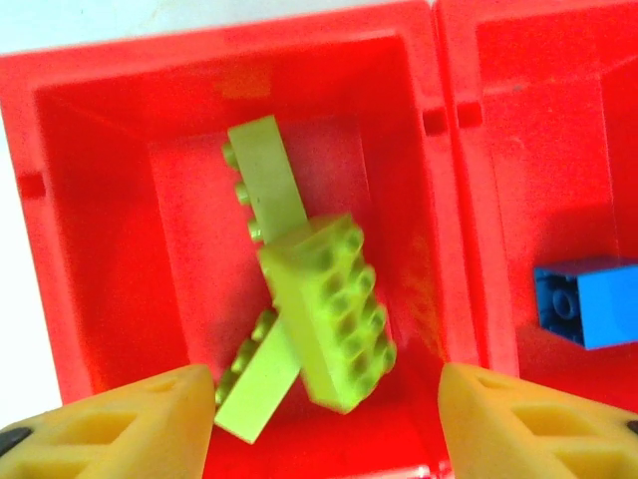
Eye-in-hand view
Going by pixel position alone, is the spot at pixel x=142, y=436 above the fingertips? No.
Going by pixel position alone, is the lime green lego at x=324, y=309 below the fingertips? No.
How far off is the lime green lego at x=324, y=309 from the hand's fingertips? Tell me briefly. My estimate: 3.7 cm.
